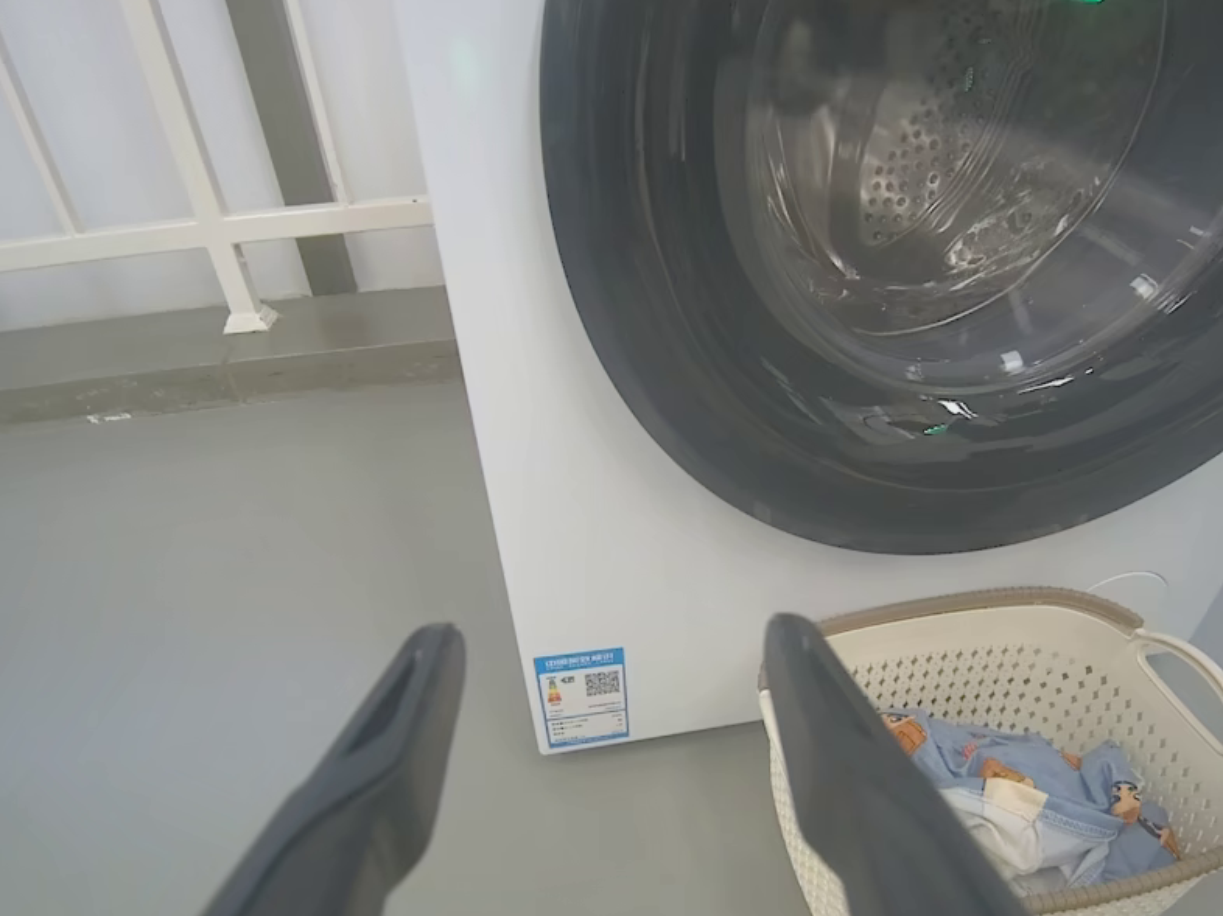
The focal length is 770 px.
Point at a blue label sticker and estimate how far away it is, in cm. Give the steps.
Position in the image: (582, 677)
Edge pixels: (540, 703), (625, 693)
Span in pixels = √((625 − 540)² + (703 − 693)²) = 86 px
Actual span ≈ 6.2 cm
Depth = focal length × actual span ÷ span in pixels = 770 × 6.2 ÷ 86 = 55.5 cm
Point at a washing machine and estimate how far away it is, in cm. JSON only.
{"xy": [935, 241], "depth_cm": 45.9}
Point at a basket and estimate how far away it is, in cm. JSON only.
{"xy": [998, 658], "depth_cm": 57.9}
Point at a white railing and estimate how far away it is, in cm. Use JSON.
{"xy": [217, 230], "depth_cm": 103.6}
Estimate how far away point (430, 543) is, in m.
0.86
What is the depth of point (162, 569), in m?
0.84
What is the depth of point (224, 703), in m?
0.68
